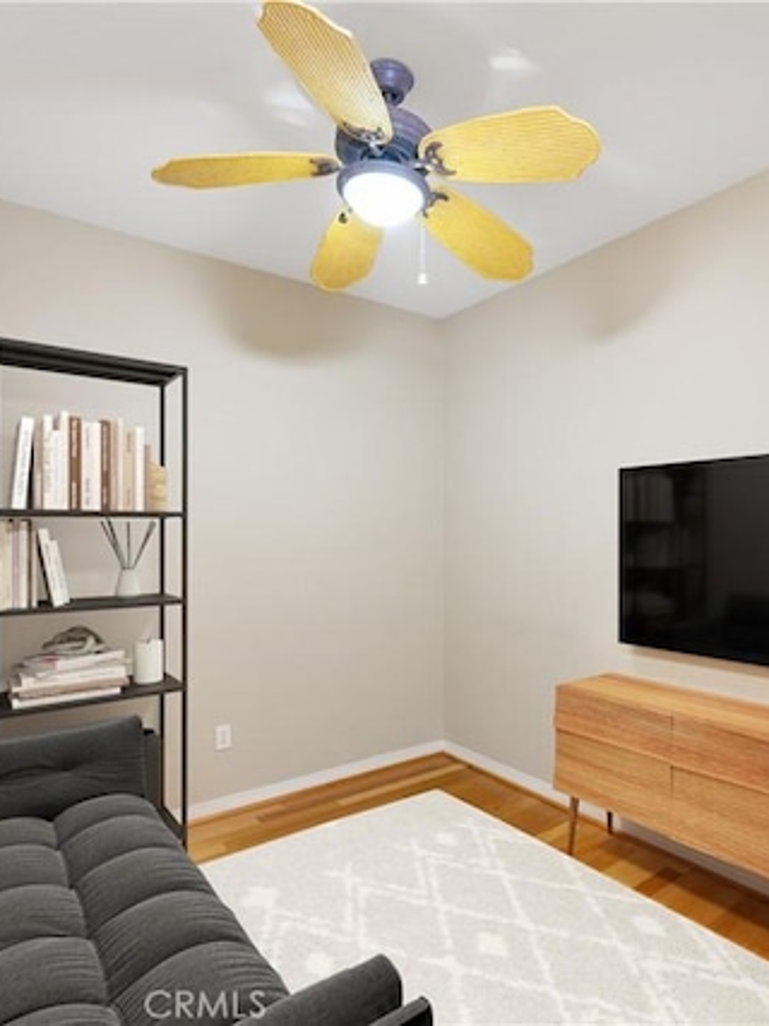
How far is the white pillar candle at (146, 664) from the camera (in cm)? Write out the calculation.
Opposite edges: (148, 638), (148, 684)
True size ≈ 18.6 cm
Apparent size = 684 − 638 = 46 px
Focal length ≈ 670 px
Depth = focal length × true size / apparent size = 670 × 18.6 / 46 = 270.9 cm
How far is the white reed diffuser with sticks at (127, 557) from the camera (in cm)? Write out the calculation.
Opposite edges: (130, 518), (129, 597)
True size ≈ 34.2 cm
Apparent size = √((130 − 129)² + (597 − 518)²) = 79 px
Depth = focal length × true size / apparent size = 670 × 34.2 / 79 = 290.1 cm
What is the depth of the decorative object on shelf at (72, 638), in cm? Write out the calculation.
Opposite edges: (39, 648), (105, 642)
True size ≈ 26.6 cm
Apparent size = √((105 − 39)² + (648 − 642)²) = 66 px
Depth = focal length × true size / apparent size = 670 × 26.6 / 66 = 270.0 cm
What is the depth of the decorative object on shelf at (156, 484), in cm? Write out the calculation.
Opposite edges: (156, 461), (156, 512)
True size ≈ 21.0 cm
Apparent size = 512 − 461 = 51 px
Depth = focal length × true size / apparent size = 670 × 21.0 / 51 = 275.9 cm
